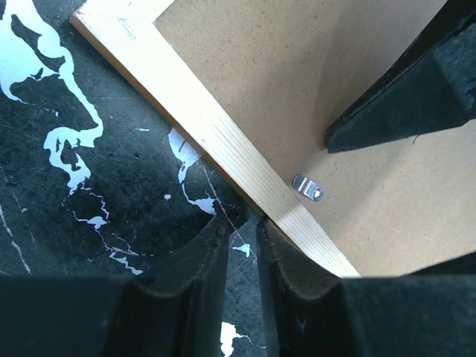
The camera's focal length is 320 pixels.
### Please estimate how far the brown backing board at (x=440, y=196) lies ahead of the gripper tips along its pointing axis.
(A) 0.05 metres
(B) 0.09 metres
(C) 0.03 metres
A

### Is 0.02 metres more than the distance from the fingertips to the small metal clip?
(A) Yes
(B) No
B

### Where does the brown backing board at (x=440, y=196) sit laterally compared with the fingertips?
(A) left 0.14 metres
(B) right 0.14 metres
B

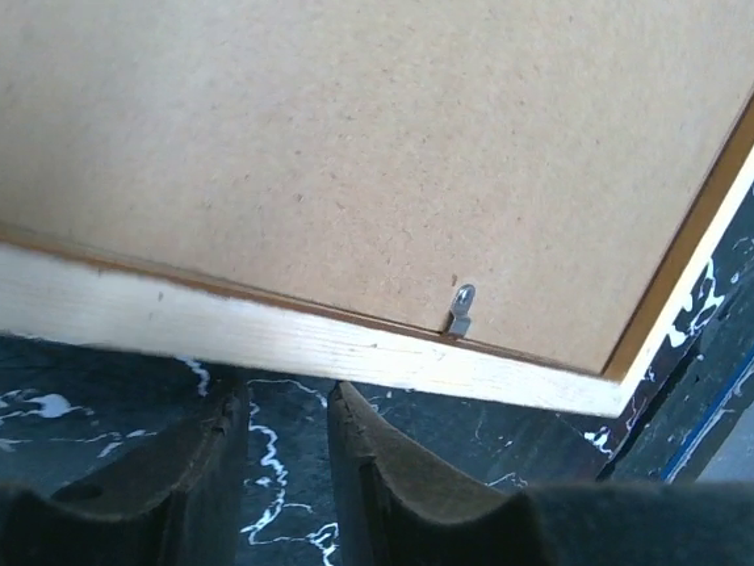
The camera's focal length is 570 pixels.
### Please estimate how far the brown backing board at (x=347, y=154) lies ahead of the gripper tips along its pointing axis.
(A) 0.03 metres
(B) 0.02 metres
A

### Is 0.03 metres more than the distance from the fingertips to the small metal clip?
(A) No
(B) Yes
A

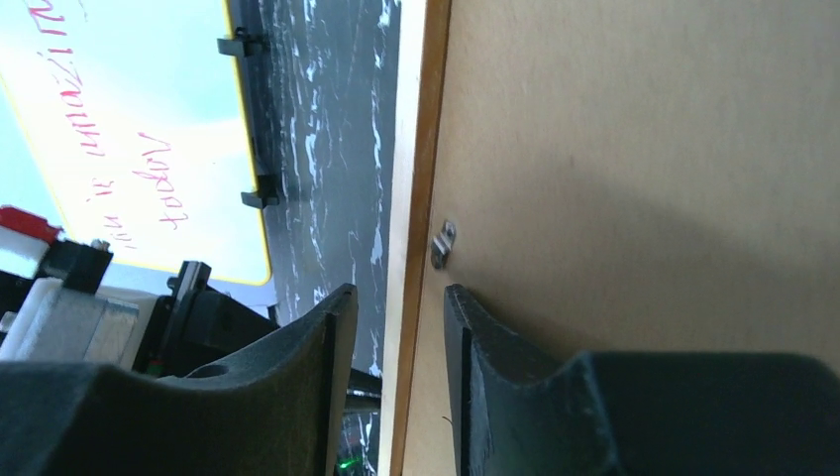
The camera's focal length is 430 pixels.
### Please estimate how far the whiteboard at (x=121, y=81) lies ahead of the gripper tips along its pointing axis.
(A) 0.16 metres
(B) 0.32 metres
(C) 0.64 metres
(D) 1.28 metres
B

